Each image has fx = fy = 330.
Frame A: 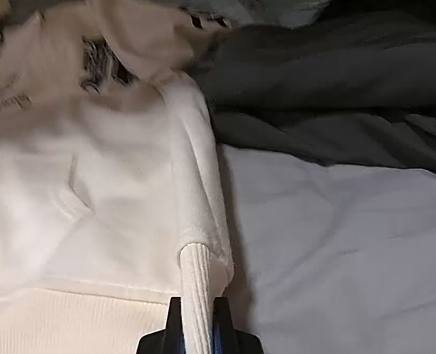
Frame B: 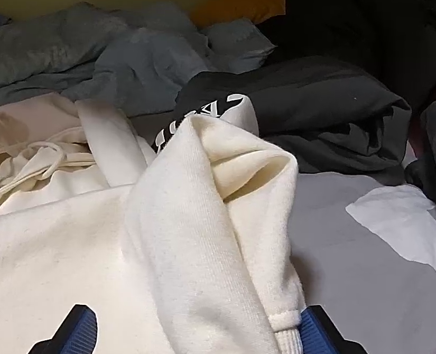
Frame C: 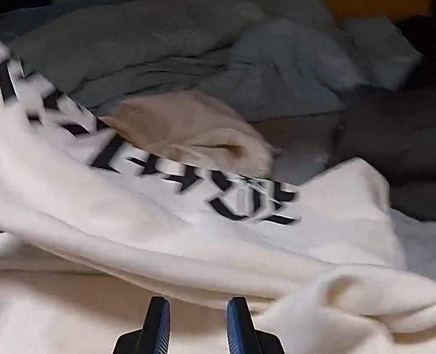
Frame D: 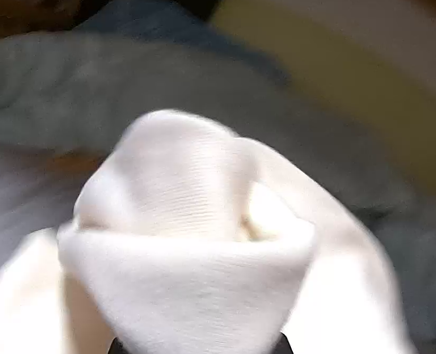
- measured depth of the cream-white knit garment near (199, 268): 7.2 centimeters.
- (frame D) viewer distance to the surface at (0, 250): 27.6 centimeters.
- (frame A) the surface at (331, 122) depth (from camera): 25.7 centimeters.
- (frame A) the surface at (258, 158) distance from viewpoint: 26.6 centimeters.
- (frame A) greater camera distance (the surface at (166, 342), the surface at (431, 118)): The surface at (431, 118).
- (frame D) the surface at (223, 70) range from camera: 74.2 centimeters.
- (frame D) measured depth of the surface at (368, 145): 83.7 centimeters.
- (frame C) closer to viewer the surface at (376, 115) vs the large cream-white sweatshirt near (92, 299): The large cream-white sweatshirt near (92, 299).
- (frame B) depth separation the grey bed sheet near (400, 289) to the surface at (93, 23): 59.5 centimeters.
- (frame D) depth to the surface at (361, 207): 71.3 centimeters.
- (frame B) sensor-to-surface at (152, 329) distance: 15.1 centimeters.
